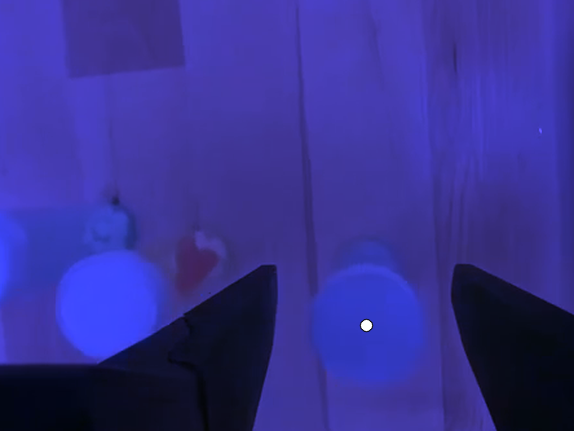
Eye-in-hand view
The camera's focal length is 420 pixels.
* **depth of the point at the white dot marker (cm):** 9.6
